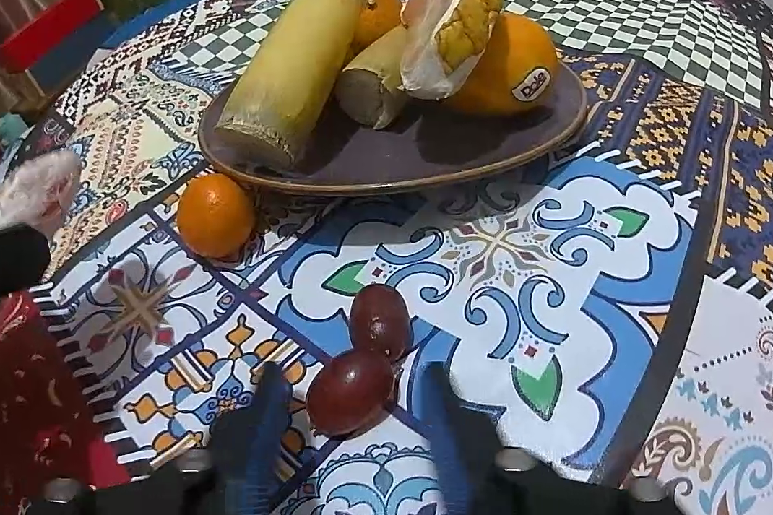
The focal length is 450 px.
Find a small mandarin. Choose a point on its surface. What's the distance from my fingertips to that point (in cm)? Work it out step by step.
Where the fingertips would meet: pixel (352, 392), depth ≈ 12.9 cm
Small mandarin: pixel (215, 215), depth ≈ 16.4 cm
Ahead = object depth − fingertip depth = 16.4 − 12.9 = 3.5 cm
Right of the fingertips ≈ -5.2 cm
Down from the fingertips ≈ -5.7 cm
Distance = √(ahead² + right² + down²) = √(3.5² + (-5.2)² + (-5.7)²) = 8.5 cm
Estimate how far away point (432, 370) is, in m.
0.116
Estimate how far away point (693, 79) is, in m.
0.197
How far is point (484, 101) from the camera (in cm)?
17.4
